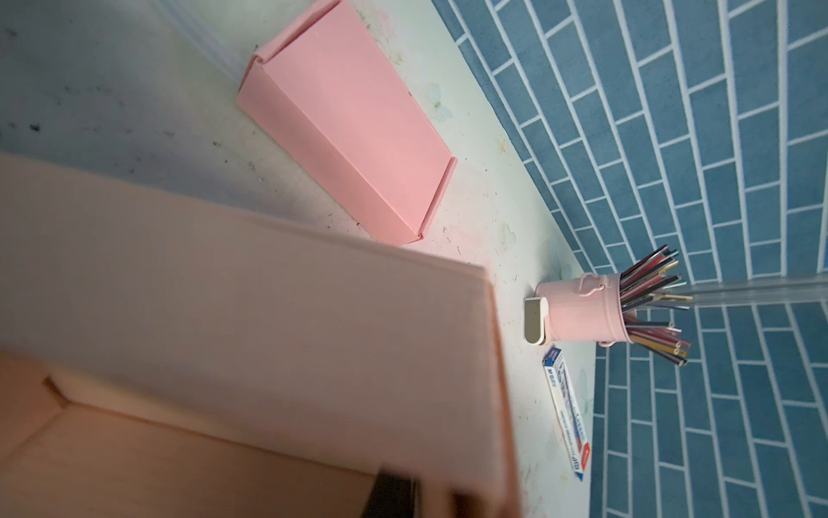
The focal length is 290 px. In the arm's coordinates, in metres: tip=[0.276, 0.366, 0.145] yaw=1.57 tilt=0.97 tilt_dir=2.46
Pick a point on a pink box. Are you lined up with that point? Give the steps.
Pink box: pixel (323, 92)
Where the gripper would land if it went straight down: (279, 392)
Offset right in the image ≈ -0.005 m (as if seen from straight overhead; perspective puts the point's pixel right of the landing spot)
Offset up in the image ≈ 0.181 m
Image right, in the arm's axes = (cos(yaw), sin(yaw)) = (cos(1.57), sin(1.57)) = (0.001, 1.000)
Image up, in the arm's axes = (-sin(yaw), cos(yaw)) = (-1.000, 0.001)
Move = offset right × image right + offset up × image up = -0.005 × (0.001, 1.000) + 0.181 × (-1.000, 0.001) = (-0.181, -0.005) m
Target = tip + move = (0.276, 0.366) + (-0.181, -0.005) = (0.095, 0.361) m
Length of the move = √((-0.181)² + (-0.005)²) = 0.181 m
Lined up (within 0.02 m)? 0.181 ≥ 0.02, so no
